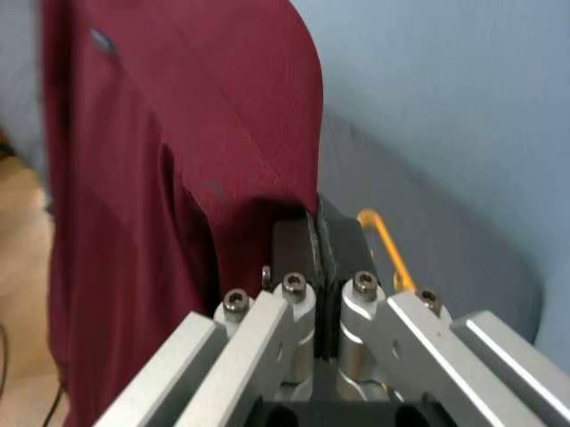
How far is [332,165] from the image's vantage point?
66.5 centimetres

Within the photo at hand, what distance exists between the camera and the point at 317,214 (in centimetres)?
12.6

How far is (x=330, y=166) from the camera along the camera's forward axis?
2.163ft
